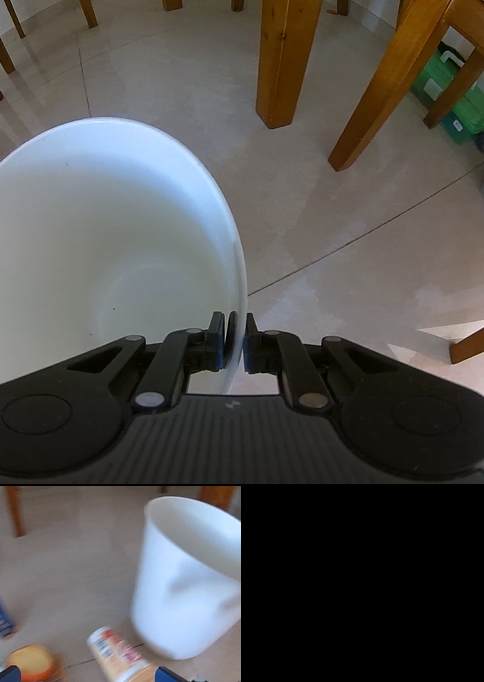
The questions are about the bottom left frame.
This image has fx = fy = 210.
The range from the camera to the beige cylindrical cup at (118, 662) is three hundred eleven millimetres.
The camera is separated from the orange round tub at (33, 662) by three hundred millimetres.
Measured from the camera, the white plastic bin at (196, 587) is two hundred forty-two millimetres away.
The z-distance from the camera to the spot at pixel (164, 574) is two hundred seventy millimetres.
